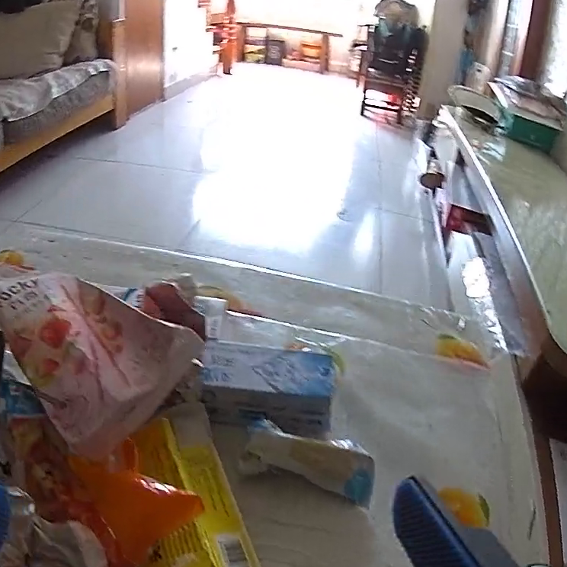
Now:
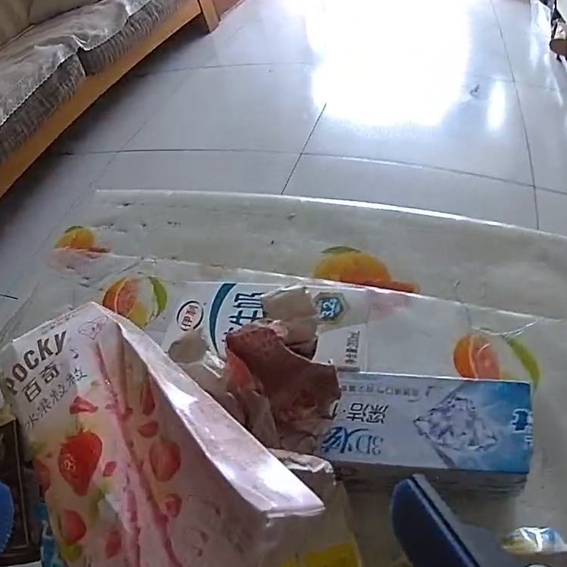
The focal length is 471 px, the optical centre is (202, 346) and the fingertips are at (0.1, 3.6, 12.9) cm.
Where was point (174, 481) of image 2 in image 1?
[117, 340]
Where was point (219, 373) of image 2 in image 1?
[140, 304]
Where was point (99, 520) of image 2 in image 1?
[70, 357]
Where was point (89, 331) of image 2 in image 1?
[56, 279]
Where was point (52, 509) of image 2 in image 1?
[30, 363]
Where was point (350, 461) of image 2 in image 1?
[210, 384]
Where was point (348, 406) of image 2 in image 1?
[210, 356]
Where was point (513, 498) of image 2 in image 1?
[325, 427]
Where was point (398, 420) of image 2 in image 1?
[241, 366]
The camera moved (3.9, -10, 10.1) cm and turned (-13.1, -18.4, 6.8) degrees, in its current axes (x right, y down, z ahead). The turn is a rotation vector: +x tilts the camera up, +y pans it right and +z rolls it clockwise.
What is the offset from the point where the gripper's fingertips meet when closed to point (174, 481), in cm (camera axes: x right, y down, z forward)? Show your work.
Match in image 1: (117, 340)
Lens distortion: small
With the camera's turn undone = (117, 340) rotated by (13.1, 18.4, -6.8) degrees = (263, 231)
Parallax in y = 231 − 481 = -250 px
Pixels from centre = 231 − 346 = -115 px
Depth = (focal length × move down − pixels from centre × move ahead) ÷ parallax = (471 × (-10) − (-115) × 10.1) ÷ (-250) = (-4710 − (-1161.5)) ÷ (-250) = -3548.5 ÷ (-250) = 14.2 cm
Right of the camera = (x − centre x) × depth ÷ focal length = (174 − 202) × 14.2 ÷ 471 = -0.8 cm
Down from the camera = (y − centre y) × depth ÷ focal length = (481 − 346) × 14.2 ÷ 471 = 4.1 cm
From the fingertips = (right, down, depth) − fingertips = (-0.8, 4.1, 14.2) − (0.1, 3.6, 12.9) = (-0.9, 0.5, 1.3) cm
Between the fingers? maybe
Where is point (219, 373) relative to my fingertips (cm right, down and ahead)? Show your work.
Match in image 1: (140, 304)
Lens distortion: small
With the camera's turn undone = (140, 304) rotated by (13.1, 18.4, -6.8) degrees = (282, 189)
Parallax in y = 189 − 373 = -184 px
Pixels from centre = 189 − 346 = -157 px
Depth = (focal length × move down − pixels from centre × move ahead) ÷ parallax = (471 × (-10) − (-157) × 10.1) ÷ (-184) = (-4710 − (-1585.7)) ÷ (-184) = -3124.3 ÷ (-184) = 17.0 cm
Right of the camera = (x − centre x) × depth ÷ focal length = (219 − 202) × 17.0 ÷ 471 = 0.6 cm
Down from the camera = (y − centre y) × depth ÷ focal length = (373 − 346) × 17.0 ÷ 471 = 1.0 cm
From the fingertips = (right, down, depth) − fingertips = (0.6, 1.0, 17.0) − (0.1, 3.6, 12.9) = (0.5, -2.6, 4.1) cm
Between the fingers? no
